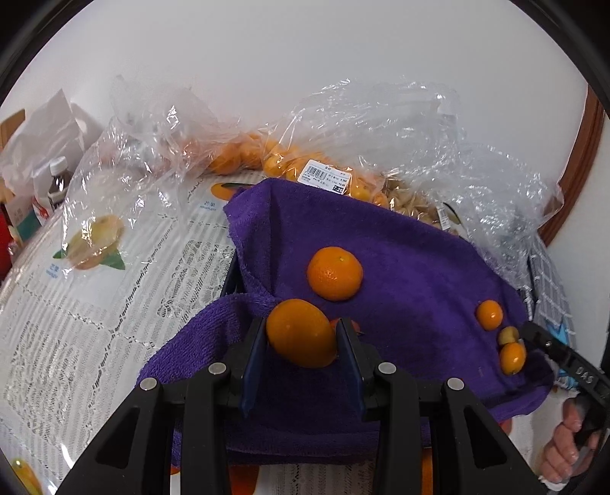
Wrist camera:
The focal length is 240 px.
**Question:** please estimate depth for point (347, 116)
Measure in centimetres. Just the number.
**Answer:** 27.1

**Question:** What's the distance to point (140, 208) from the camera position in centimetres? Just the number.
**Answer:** 17.0

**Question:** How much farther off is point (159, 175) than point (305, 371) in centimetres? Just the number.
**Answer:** 4.9

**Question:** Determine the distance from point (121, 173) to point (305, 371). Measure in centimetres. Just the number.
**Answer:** 23.0

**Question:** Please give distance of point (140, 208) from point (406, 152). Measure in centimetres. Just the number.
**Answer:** 34.0

